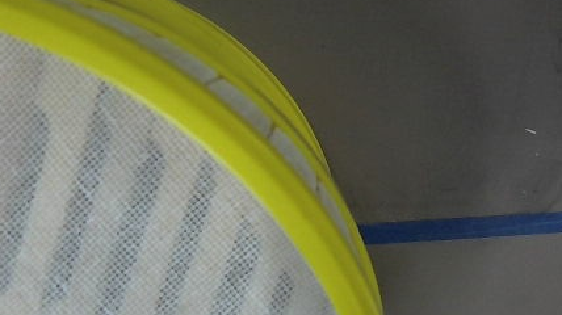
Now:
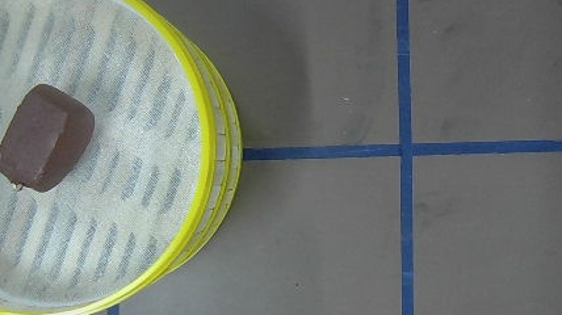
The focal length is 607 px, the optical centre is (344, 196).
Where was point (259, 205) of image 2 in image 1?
out of view
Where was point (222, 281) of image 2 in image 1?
out of view
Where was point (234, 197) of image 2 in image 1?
hidden
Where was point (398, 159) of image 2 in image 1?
out of view
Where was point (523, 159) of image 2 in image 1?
out of view
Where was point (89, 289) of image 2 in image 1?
out of view
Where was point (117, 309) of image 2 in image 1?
out of view
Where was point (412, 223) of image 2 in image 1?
out of view
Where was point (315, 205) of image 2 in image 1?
out of view
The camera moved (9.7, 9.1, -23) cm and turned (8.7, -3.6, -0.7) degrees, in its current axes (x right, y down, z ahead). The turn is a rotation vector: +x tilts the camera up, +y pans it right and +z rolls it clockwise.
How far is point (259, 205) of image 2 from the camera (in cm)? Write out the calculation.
Match in image 1: out of view, so can't triangulate
Depth by eye ≈ 49.6 cm
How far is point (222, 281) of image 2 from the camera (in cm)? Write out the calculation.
Match in image 1: out of view, so can't triangulate
Depth by eye ≈ 50.1 cm
